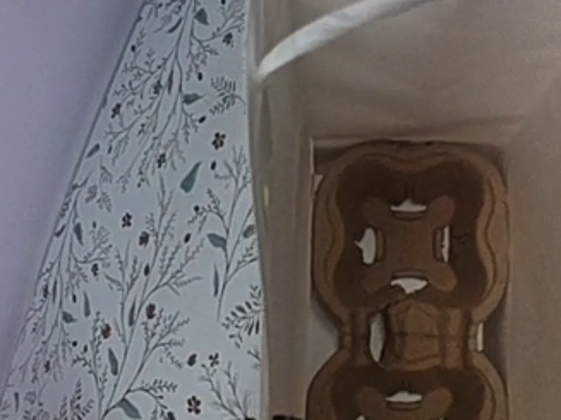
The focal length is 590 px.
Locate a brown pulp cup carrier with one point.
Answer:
(410, 362)

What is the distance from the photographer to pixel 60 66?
2.152 ft

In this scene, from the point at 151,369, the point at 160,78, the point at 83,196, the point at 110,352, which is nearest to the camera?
the point at 151,369

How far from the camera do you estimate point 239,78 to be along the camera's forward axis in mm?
531

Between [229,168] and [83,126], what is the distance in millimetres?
285

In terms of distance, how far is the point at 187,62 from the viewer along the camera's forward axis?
23.12 inches

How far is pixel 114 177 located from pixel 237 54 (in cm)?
20.0

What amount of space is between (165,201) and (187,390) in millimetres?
183

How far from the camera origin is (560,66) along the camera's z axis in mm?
192

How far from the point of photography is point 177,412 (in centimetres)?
48.4

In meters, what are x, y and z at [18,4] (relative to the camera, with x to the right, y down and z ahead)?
(-0.302, -0.231, 0.594)

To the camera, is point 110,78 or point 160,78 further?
point 110,78

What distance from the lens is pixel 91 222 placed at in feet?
2.08

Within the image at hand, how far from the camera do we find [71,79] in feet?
2.20

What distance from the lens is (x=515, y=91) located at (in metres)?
0.21

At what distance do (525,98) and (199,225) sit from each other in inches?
13.88

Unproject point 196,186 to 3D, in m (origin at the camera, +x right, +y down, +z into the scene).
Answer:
(-0.077, -0.022, 0.533)

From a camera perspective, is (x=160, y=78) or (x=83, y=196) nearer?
(x=160, y=78)
